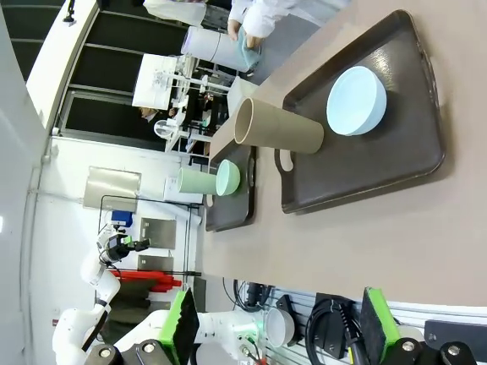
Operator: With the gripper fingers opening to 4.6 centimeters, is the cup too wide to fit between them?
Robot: Yes.
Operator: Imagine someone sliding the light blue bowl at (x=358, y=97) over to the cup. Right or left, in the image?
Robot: Left.
